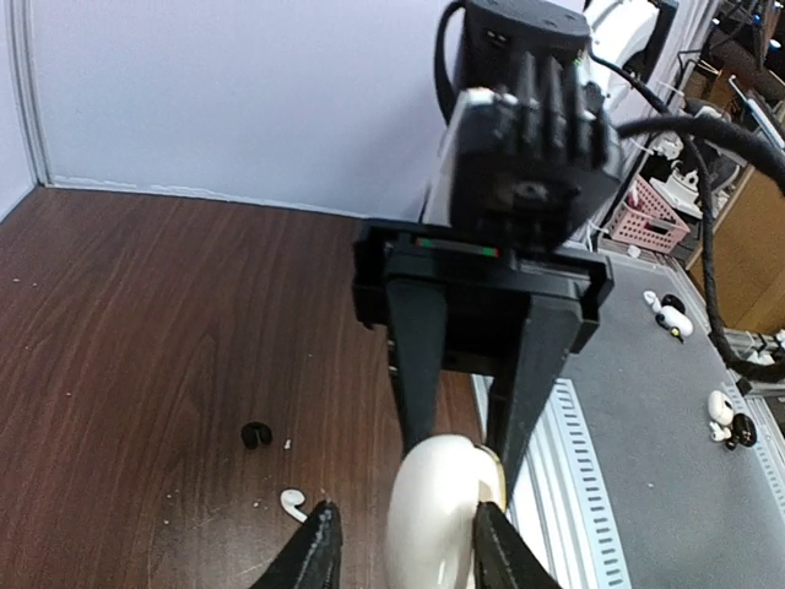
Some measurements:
the black earbud at (255, 433) along-axis offset from the gripper tips (metres):
0.187
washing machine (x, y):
Not in this picture.
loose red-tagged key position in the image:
No loose red-tagged key in this image.
